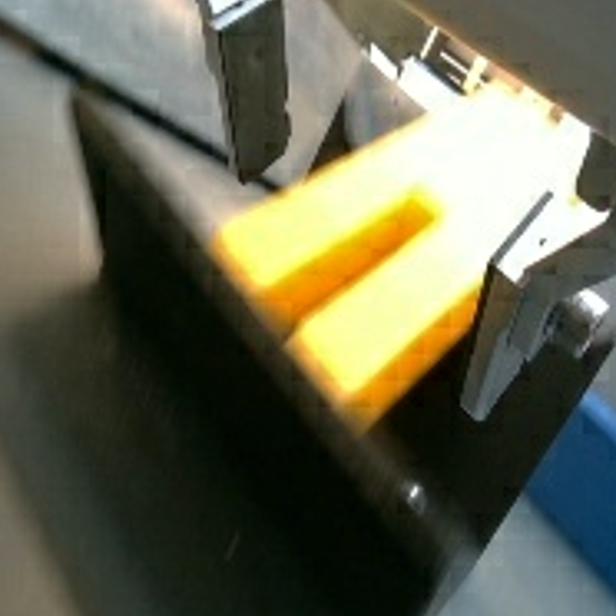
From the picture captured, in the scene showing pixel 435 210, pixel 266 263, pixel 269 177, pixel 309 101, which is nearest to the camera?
pixel 266 263

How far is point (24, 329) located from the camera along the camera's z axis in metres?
0.119

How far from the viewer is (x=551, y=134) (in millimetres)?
196

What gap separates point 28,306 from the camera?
0.126 meters

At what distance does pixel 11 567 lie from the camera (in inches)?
3.00

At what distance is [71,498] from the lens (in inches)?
3.62

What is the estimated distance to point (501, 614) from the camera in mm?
158

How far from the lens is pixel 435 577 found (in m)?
0.079

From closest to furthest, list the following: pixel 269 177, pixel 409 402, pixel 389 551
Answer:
pixel 389 551, pixel 409 402, pixel 269 177

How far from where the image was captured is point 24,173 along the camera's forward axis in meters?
0.178

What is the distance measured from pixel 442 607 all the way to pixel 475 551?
0.030 m

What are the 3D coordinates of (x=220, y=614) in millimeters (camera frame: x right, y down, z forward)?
(-16, 42, 93)

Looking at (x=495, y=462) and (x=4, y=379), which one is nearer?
(x=4, y=379)

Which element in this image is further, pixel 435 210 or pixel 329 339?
pixel 435 210

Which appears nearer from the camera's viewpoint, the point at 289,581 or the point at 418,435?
the point at 289,581

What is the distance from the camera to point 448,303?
13.6 cm

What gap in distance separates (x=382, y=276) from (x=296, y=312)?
0.026 metres

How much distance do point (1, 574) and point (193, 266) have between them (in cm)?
5.2

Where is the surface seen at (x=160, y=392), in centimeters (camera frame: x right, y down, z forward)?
(-3.7, 1.6, 13.3)

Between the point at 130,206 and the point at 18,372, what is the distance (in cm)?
3.6

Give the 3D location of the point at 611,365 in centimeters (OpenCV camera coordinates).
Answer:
(31.8, 4.5, 52.2)

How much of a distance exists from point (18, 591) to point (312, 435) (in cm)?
4.9

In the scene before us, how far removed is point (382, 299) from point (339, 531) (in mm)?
51
